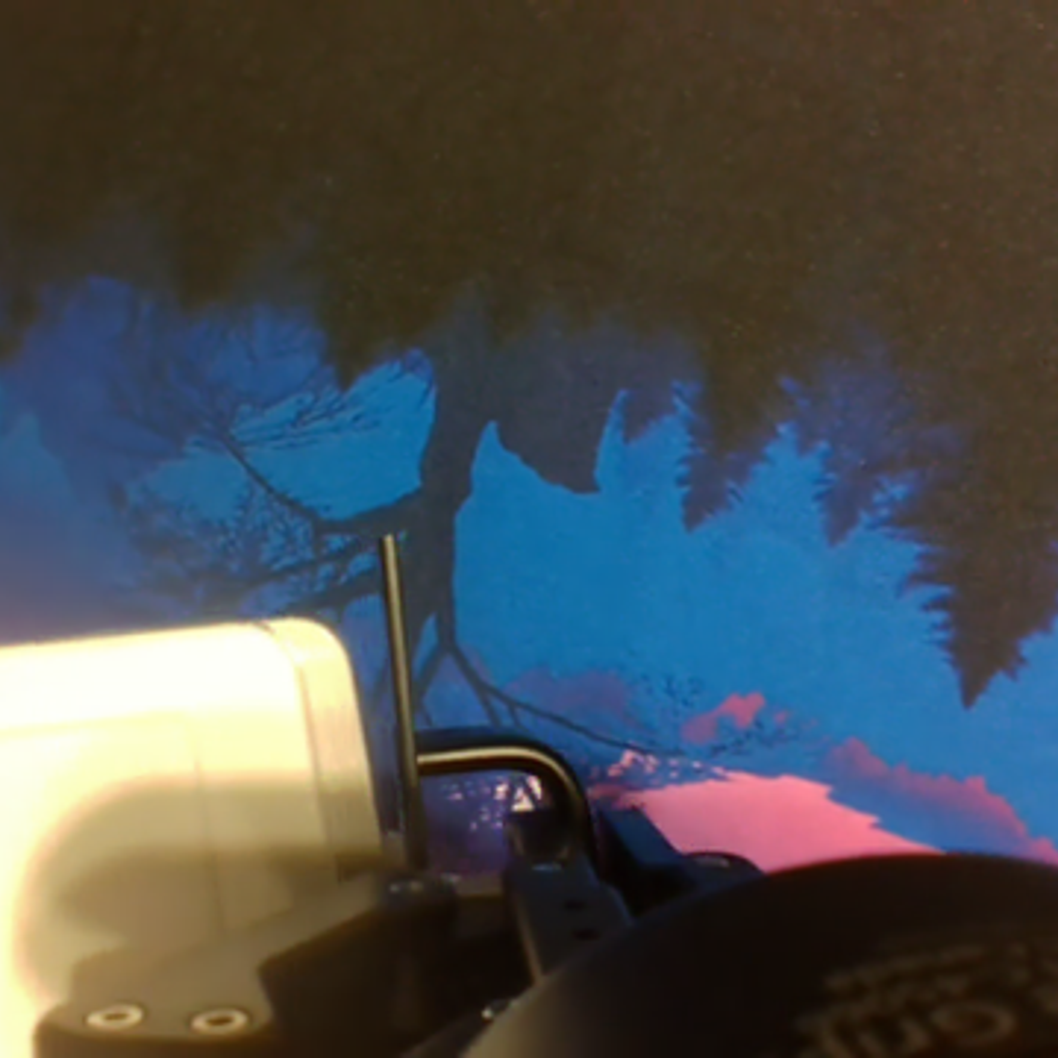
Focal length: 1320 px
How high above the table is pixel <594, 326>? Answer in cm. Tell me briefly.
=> Its height is 0.0 centimeters.
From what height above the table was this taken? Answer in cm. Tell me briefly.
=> The camera is at 37.7 centimeters.
